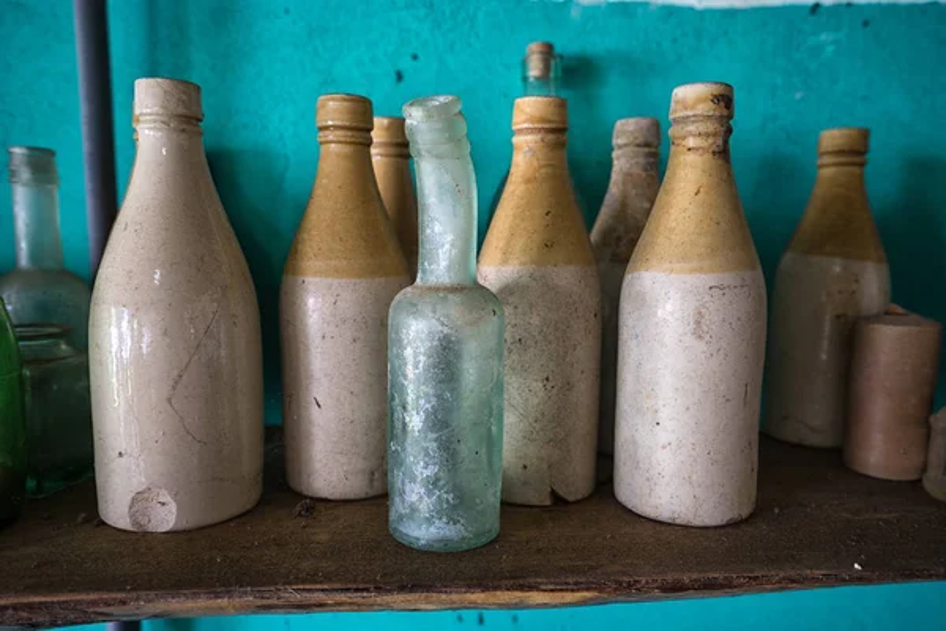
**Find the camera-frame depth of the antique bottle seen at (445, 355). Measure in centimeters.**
The depth is 38.7 centimeters.

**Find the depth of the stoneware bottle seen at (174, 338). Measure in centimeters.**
The depth is 39.8 centimeters.

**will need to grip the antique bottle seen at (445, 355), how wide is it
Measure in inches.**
Around 2.0 inches, I'd say.

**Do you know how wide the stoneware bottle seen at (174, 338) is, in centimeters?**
About 8.0 centimeters across.

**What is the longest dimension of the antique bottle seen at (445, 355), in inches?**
It measures roughly 8.0 inches.

